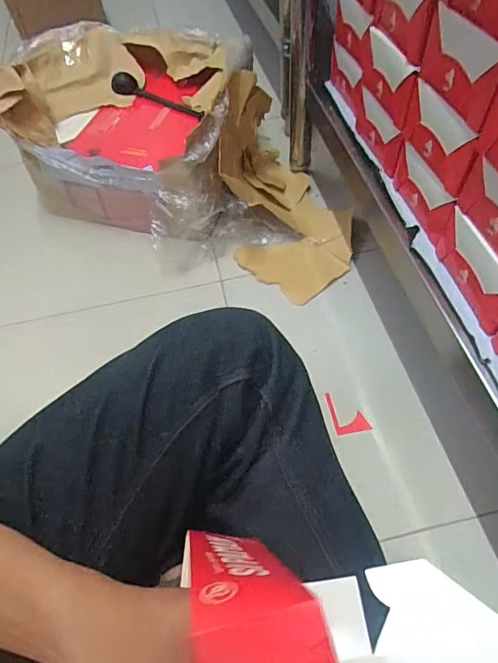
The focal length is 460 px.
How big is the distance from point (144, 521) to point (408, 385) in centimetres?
34.5

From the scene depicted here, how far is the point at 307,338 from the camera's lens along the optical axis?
24.71 inches

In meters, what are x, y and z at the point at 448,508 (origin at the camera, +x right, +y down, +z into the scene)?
(0.216, 0.192, 0.500)

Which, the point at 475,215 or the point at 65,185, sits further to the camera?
the point at 65,185

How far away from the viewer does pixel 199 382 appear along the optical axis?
1.363ft

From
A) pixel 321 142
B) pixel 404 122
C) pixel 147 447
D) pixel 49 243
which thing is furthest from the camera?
pixel 49 243

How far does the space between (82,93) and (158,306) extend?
41.5 cm

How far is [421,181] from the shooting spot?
47.7cm

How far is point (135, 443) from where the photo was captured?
41.6 cm

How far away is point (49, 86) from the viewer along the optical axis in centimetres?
79.5

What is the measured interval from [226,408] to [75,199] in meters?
0.51

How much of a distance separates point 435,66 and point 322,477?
1.229 feet

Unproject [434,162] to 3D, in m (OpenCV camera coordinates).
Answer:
(0.177, -0.161, 0.441)

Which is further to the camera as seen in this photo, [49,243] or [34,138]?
[49,243]

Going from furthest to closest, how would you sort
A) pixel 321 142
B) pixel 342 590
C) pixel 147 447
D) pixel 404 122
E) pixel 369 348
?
pixel 321 142 > pixel 369 348 > pixel 404 122 > pixel 147 447 > pixel 342 590

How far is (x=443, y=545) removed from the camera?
48.2 centimetres

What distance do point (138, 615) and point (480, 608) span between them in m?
0.27

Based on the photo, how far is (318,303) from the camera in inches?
26.02

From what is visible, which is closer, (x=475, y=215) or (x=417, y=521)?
(x=475, y=215)

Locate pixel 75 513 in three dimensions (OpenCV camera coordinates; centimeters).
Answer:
(-15.2, 15.9, 40.4)

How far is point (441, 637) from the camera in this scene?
13.56 inches

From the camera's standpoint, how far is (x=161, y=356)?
0.42 metres

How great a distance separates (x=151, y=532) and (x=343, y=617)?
0.555ft
